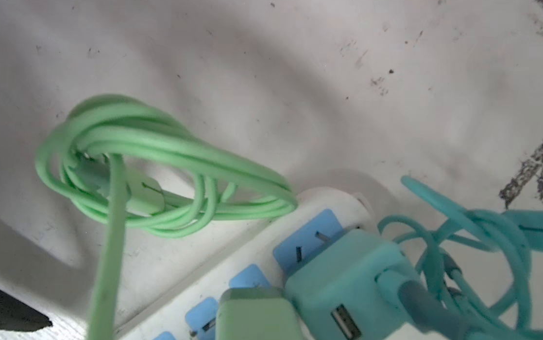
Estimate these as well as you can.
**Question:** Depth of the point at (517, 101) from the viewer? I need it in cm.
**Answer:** 20.1 centimeters

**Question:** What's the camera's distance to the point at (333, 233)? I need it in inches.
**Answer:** 5.9 inches

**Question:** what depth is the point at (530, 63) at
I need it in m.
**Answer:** 0.203 meters

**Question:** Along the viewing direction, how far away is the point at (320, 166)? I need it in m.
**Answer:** 0.182 meters

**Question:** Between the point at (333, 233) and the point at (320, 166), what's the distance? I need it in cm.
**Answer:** 4.3 centimeters

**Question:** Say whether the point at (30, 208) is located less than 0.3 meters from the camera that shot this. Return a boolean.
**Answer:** true

